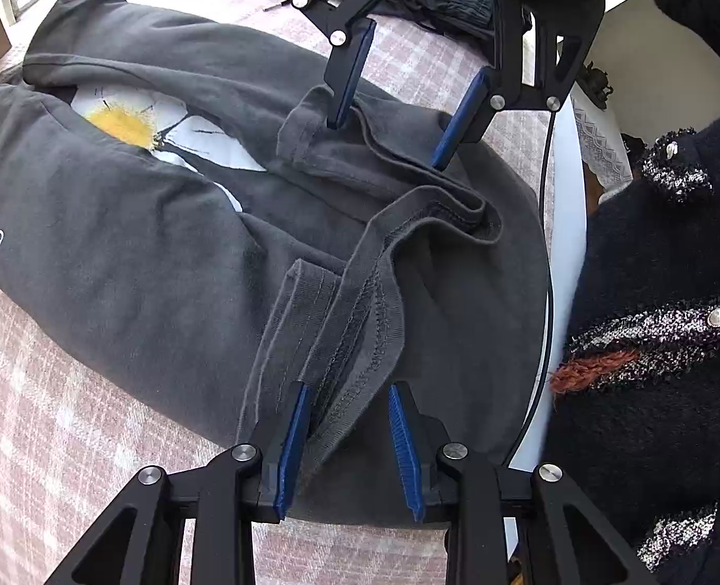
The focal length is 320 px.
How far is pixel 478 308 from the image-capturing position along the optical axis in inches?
7.07

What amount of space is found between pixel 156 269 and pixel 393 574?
24.3 cm

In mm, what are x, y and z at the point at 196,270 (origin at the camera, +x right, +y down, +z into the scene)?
(-76, -11, 136)

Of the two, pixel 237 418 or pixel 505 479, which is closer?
pixel 505 479

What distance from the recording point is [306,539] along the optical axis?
0.145m

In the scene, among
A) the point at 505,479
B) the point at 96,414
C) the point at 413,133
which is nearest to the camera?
the point at 505,479

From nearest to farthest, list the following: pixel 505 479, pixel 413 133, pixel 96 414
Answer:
1. pixel 505 479
2. pixel 96 414
3. pixel 413 133

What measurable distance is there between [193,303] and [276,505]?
102mm

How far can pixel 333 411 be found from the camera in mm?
128

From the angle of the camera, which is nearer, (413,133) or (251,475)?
(251,475)

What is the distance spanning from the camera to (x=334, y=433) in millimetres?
126

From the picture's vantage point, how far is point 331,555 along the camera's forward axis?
0.485ft

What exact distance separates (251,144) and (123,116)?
9.5cm

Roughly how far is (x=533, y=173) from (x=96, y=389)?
373 mm

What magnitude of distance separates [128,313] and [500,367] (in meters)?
0.206

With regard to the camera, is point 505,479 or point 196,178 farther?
point 196,178

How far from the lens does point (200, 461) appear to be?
13.1 cm

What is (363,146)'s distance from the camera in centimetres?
16.2

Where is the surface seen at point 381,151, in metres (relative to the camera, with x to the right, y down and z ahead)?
(0.012, -0.076, 0.162)

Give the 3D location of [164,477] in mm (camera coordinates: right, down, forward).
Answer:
(-50, 47, 61)

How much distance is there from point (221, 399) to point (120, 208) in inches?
4.31

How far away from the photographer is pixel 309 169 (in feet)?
0.522

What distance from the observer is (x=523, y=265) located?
0.646 ft
